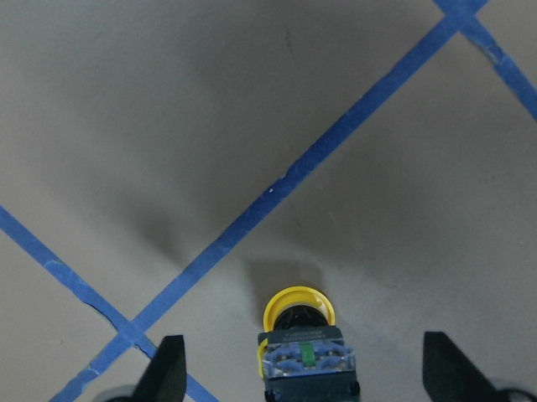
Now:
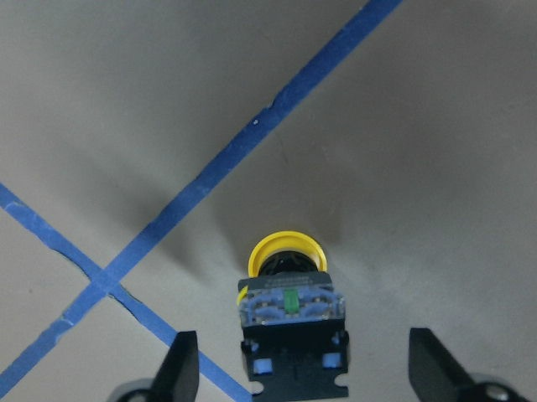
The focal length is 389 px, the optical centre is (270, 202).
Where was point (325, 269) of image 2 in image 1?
[333, 322]
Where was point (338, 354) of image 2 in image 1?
[351, 401]
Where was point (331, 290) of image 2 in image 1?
[342, 344]
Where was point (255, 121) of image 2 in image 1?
[271, 190]
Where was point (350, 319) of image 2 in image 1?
[358, 368]
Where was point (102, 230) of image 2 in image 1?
[131, 286]
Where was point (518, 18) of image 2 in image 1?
[495, 104]
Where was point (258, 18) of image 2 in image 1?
[274, 105]
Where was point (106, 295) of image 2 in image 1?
[132, 345]
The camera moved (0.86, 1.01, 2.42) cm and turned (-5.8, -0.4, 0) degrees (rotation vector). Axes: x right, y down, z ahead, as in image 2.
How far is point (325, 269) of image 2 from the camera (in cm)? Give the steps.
In image 1: (333, 322)
Lens distortion: small
Corrected for the turn = (333, 322) rotated by (5.8, 0.4, 0) degrees = (334, 280)
Disparity in y = 280 − 269 = 11 px
Pixels from centre = 280 − 202 = 78 px
Depth = (focal length × move down − pixels from centre × move ahead) / disparity = (389 × 1.01 − 78 × 2.42) / 11 = (392.89 − 188.76) / 11 = 204.13 / 11 = 18.6 cm
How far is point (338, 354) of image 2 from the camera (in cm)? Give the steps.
In image 1: (351, 401)
Lens distortion: small
Corrected for the turn = (351, 401) rotated by (5.8, 0.4, 0) degrees = (350, 354)
Disparity in x = 350 − 338 = 12 px
Pixels from centre = 350 − 270 = 80 px
Depth = (focal length × move right − pixels from centre × move ahead) / disparity = (389 × 0.86 − 80 × 2.42) / 12 = (334.54 − 193.6) / 12 = 140.94 / 12 = 11.7 cm
